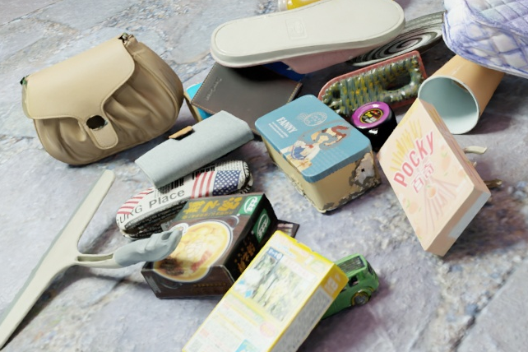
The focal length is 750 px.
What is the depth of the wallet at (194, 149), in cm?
91.9
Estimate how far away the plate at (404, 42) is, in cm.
105.8
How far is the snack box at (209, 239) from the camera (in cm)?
79.2
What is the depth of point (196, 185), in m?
0.86
